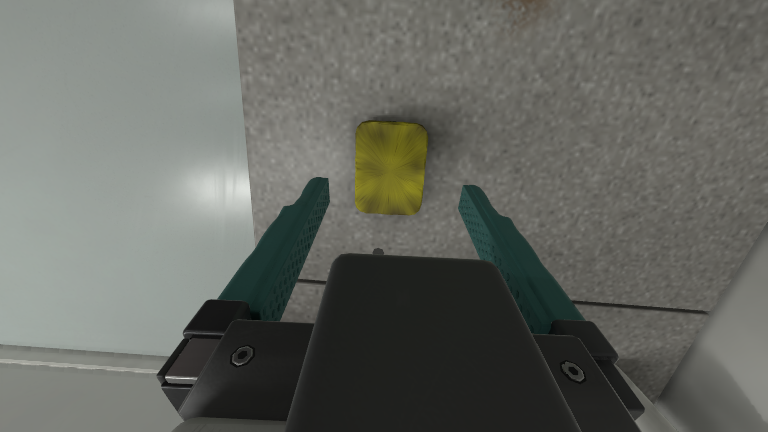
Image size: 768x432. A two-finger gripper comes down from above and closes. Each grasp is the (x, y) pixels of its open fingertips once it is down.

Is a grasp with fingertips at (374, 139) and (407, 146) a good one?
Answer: No

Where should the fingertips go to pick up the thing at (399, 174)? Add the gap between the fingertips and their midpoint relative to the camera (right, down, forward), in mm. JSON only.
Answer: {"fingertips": [[347, 164], [432, 169]], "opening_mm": 87, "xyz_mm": [6, -51, 279]}

